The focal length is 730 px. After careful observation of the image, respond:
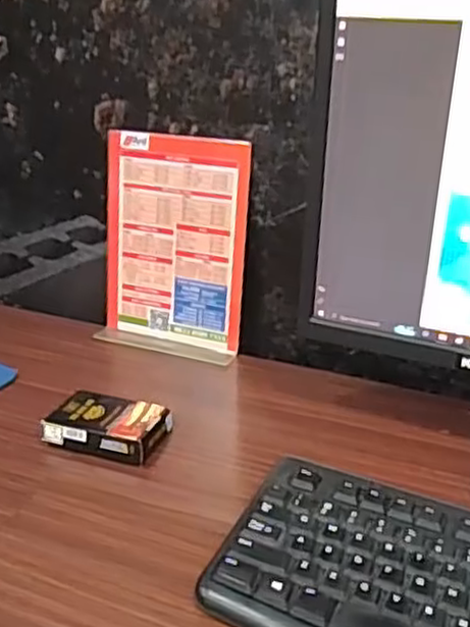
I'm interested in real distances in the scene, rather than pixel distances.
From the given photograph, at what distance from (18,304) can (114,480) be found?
14.98 inches

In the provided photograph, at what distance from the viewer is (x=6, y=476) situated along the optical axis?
56.2 cm

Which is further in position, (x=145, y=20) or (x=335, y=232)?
(x=145, y=20)

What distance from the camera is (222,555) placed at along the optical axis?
0.47 metres

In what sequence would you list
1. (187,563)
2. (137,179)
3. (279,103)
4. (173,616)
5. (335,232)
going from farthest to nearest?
(137,179) → (279,103) → (335,232) → (187,563) → (173,616)

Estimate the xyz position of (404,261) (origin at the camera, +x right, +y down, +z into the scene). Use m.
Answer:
(0.127, -0.039, 0.556)

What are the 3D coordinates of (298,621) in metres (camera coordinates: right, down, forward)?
(0.036, 0.178, 0.427)

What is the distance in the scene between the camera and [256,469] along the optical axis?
584mm

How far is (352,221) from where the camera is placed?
560mm

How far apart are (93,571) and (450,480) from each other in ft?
0.91

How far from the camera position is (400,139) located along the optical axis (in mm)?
525

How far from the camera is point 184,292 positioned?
74.3 centimetres

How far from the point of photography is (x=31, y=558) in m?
0.49

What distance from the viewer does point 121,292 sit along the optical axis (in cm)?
77.0

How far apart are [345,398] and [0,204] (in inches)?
17.33

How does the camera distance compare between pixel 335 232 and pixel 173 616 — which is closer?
pixel 173 616

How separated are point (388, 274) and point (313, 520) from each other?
194 mm

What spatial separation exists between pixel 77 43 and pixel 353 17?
1.015 ft

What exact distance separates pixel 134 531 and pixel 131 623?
0.08m

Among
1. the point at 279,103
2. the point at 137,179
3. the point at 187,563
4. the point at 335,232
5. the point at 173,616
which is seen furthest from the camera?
the point at 137,179

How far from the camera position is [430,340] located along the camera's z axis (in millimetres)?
571

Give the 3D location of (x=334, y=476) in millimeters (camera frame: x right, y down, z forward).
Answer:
(73, 119, 538)

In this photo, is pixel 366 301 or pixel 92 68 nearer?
pixel 366 301
